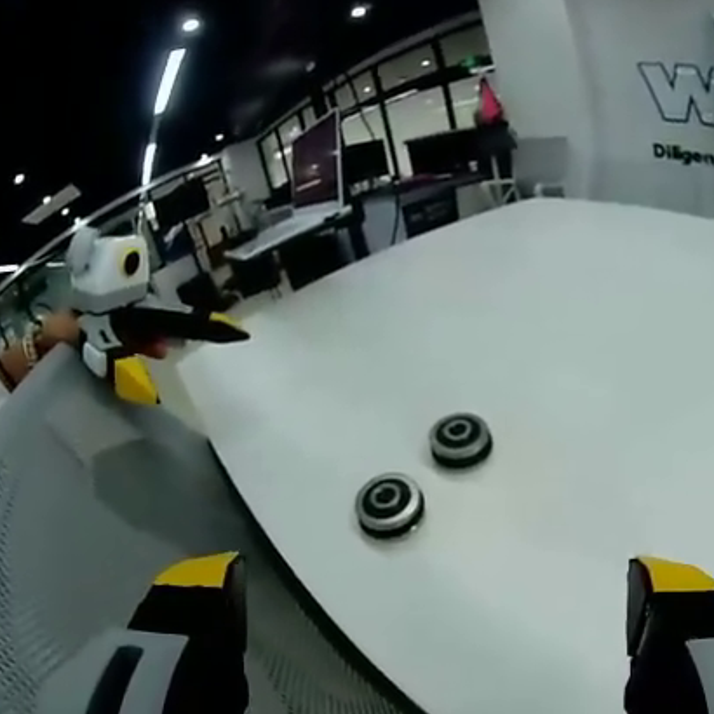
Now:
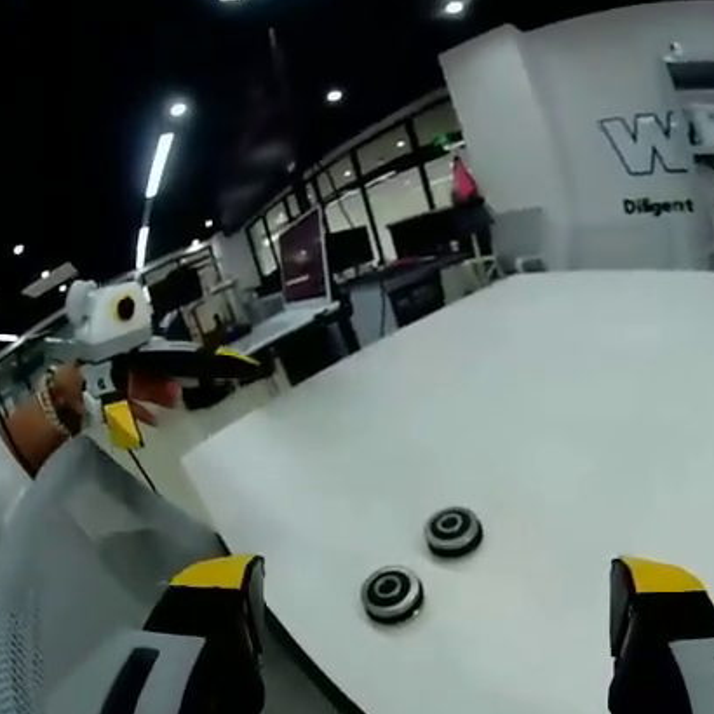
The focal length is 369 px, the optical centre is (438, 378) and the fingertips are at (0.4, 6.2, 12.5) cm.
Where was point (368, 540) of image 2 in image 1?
[368, 451]
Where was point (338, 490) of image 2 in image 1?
[339, 394]
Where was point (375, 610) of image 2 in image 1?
[369, 522]
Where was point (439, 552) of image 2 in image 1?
[444, 462]
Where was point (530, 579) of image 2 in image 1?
[540, 501]
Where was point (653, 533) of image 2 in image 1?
[663, 491]
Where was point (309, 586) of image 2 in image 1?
[300, 496]
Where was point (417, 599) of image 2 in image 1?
[417, 512]
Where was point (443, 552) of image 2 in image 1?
[448, 462]
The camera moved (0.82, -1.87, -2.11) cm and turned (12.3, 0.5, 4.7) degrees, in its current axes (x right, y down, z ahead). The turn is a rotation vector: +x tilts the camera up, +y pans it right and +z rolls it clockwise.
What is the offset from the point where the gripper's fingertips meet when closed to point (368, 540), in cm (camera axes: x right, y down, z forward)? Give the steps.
Same point in image 1: (368, 451)
Lens distortion: too large to triangulate
Estimated depth ≈ 29.0 cm
Right of the camera ≈ -6.0 cm
Down from the camera ≈ 13.9 cm
From the fingertips = (right, down, depth) - fingertips = (-6.0, 13.9, 29.0) - (0.4, 6.2, 12.5) = (-6.4, 7.7, 16.5) cm
Between the fingers? no
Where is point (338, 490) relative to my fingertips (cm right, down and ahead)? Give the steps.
Same point in image 1: (339, 394)
Lens distortion: small
Without the rotation = (339, 394) rotated by (-12.3, -0.5, -4.7) degrees = (337, 484)
Shift in y = 484 - 490 = -6 px, too small to triangulate
Estimated depth ≈ 36.6 cm
Right of the camera ≈ -10.5 cm
Down from the camera ≈ 11.8 cm
From the fingertips = (right, down, depth) - fingertips = (-10.5, 11.8, 36.6) - (0.4, 6.2, 12.5) = (-10.9, 5.6, 24.1) cm
Between the fingers? no
